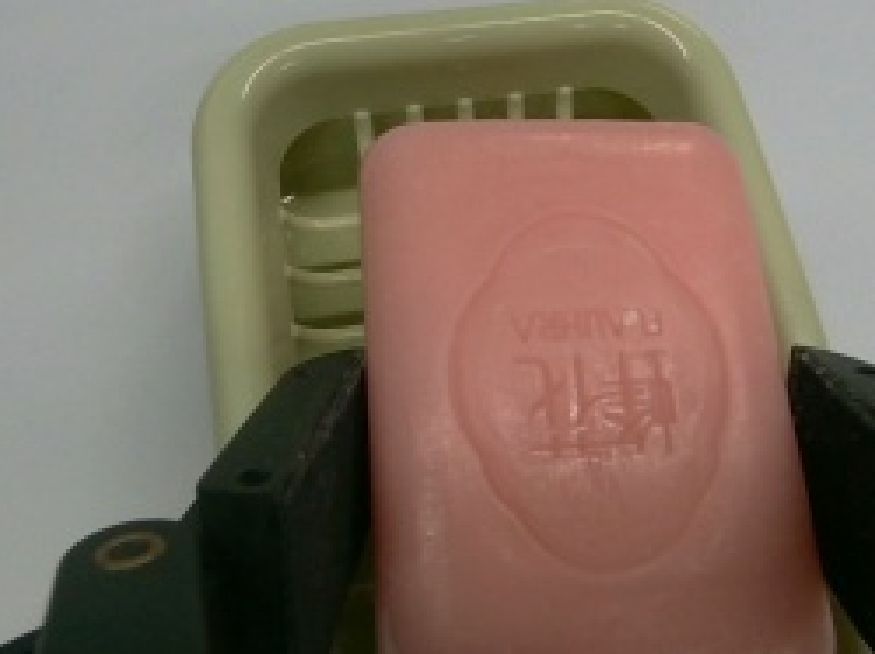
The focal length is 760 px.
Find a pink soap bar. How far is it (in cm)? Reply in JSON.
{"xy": [603, 592], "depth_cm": 7.7}
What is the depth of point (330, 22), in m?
0.118
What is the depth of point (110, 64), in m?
0.148
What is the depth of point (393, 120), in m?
0.128
